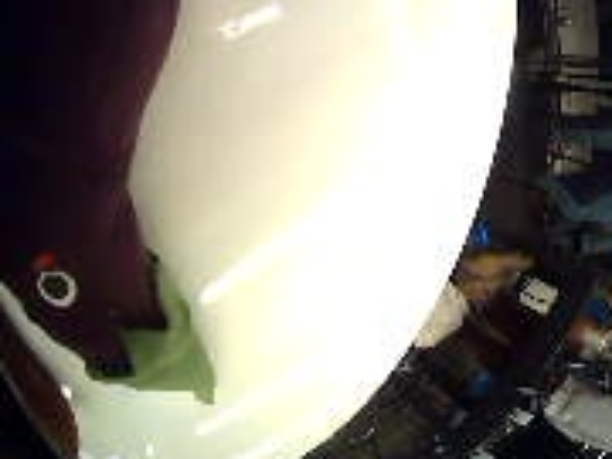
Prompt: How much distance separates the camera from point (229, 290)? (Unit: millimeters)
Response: 135 mm

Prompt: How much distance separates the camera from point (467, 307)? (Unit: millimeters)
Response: 1153 mm

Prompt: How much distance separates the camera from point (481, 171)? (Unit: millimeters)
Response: 151 mm

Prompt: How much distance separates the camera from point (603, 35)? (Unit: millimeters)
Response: 553 mm

